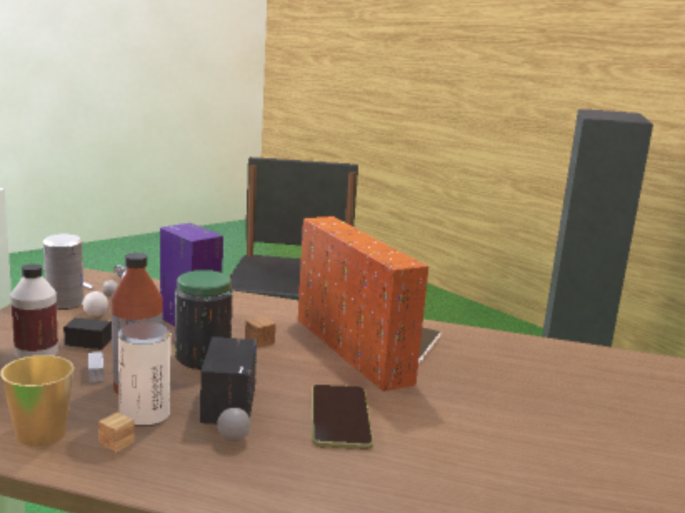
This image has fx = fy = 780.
Q1. How far does the camera sit from the cube at (115, 432)? Reply in plain English.
A1. It's roughly 913mm from the lens.

Q2. What depth does the camera see the box at (227, 377) at? Reply in plain English.
A2. Roughly 984mm from the viewpoint.

Q3. distance from camera to the bottle at (34, 315)? Reply in plain English.
A3. Approximately 1116mm.

